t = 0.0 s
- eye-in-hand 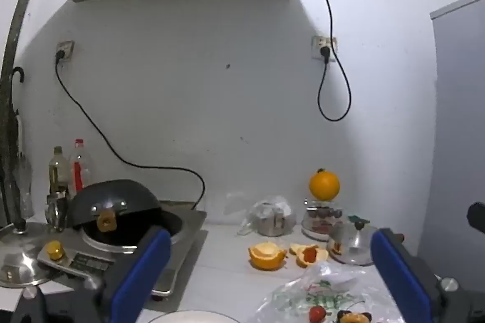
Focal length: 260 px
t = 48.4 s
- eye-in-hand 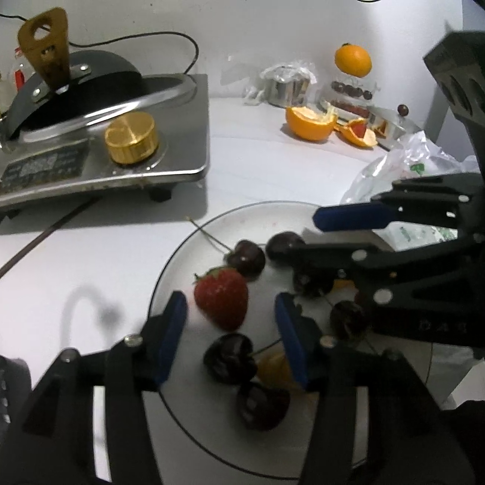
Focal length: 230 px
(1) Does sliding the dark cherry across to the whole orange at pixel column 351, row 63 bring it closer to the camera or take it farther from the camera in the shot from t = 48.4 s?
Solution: Farther
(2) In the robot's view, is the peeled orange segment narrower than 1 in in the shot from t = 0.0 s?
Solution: No
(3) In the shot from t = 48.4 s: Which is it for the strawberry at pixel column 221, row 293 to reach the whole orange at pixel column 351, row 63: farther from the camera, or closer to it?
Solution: Farther
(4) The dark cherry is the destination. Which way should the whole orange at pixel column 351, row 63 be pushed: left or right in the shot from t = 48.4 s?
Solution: Left
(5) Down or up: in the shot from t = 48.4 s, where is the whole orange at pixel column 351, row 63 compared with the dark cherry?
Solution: Up
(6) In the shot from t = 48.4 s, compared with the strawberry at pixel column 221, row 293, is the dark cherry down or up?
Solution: Down
